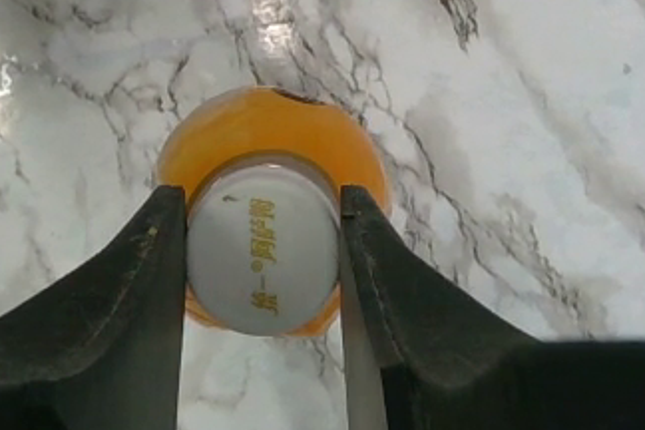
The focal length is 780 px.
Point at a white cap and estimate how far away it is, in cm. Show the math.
Position in the image: (263, 221)
Opposite edges: (262, 164), (262, 335)
Apparent size = 335 - 164 = 171 px
True size ≈ 3.3 cm
Depth = focal length · true size / apparent size = 780 · 3.3 / 171 = 15.1 cm
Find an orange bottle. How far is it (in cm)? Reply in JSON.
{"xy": [263, 158], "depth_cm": 16.1}
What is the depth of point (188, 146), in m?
0.181
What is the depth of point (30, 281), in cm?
36.2
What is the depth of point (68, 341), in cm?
7.8
